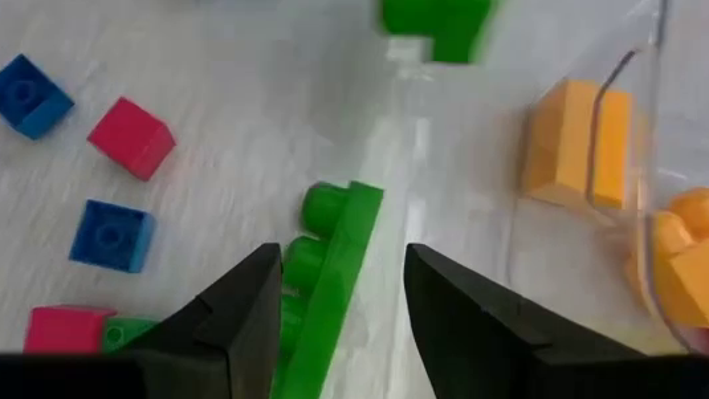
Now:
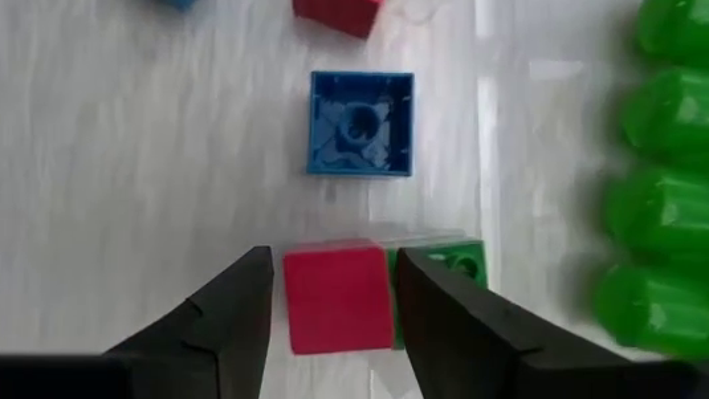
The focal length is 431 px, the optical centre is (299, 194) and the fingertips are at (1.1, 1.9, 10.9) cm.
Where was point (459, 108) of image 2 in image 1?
[190, 235]
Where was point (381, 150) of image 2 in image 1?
[117, 254]
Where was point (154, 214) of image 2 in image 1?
out of view
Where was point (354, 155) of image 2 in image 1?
[100, 254]
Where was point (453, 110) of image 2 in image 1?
[187, 234]
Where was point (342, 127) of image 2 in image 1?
[97, 236]
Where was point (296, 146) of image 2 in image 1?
[72, 240]
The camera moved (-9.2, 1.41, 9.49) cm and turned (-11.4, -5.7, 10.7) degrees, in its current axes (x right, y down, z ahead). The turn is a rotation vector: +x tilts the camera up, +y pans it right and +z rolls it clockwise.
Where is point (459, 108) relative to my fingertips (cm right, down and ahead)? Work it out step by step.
Match in image 1: (190, 235)
Lens distortion: small
Corrected for the turn = (190, 235) rotated by (11.4, 5.7, -10.7) degrees = (236, 165)
Parallax in x = 236 - 459 = -223 px
Pixels from centre = 236 - 299 = -63 px
Depth = (focal length · move right - pixels from centre · move ahead) / parallax = (431 · (-9.2) - (-63) · 9.49) / (-223) = (-3965.2 - (-597.87)) / (-223) = -3367.33 / (-223) = 15.1 cm
Right of the camera = (x - centre x) · depth / focal length = (459 - 299) · 15.1 / 431 = 5.6 cm
Down from the camera = (y - centre y) · depth / focal length = (108 - 194) · 15.1 / 431 = -3.0 cm
Offset = (right, down, depth) - fingertips = (5.6, -3.0, 15.1) - (1.1, 1.9, 10.9) = (4.5, -4.9, 4.2) cm
Between the fingers? no
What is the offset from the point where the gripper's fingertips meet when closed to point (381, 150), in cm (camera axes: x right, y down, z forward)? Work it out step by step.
Match in image 1: (117, 254)
Lens distortion: small
Corrected for the turn = (117, 254) rotated by (11.4, 5.7, -10.7) degrees = (173, 195)
Parallax in x = 173 - 381 = -208 px
Pixels from centre = 173 - 299 = -126 px
Depth = (focal length · move right - pixels from centre · move ahead) / parallax = (431 · (-9.2) - (-126) · 9.49) / (-208) = (-3965.2 - (-1195.74)) / (-208) = -2769.46 / (-208) = 13.3 cm
Right of the camera = (x - centre x) · depth / focal length = (381 - 299) · 13.3 / 431 = 2.5 cm
Down from the camera = (y - centre y) · depth / focal length = (150 - 194) · 13.3 / 431 = -1.4 cm
Offset = (right, down, depth) - fingertips = (2.5, -1.4, 13.3) - (1.1, 1.9, 10.9) = (1.4, -3.3, 2.4) cm
Between the fingers? no
